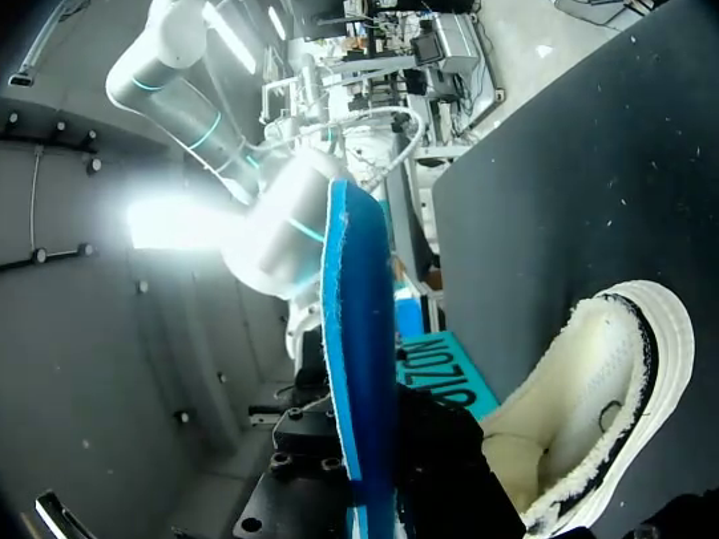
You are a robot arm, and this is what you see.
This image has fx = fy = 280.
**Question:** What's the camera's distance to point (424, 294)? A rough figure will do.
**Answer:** 1.35 meters

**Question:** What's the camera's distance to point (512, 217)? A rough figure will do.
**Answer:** 0.26 meters

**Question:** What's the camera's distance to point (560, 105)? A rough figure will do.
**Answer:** 0.14 meters

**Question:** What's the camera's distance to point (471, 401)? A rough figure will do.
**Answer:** 0.36 meters

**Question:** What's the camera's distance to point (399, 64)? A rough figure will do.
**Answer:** 1.63 meters

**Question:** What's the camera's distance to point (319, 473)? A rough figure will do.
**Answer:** 0.06 meters

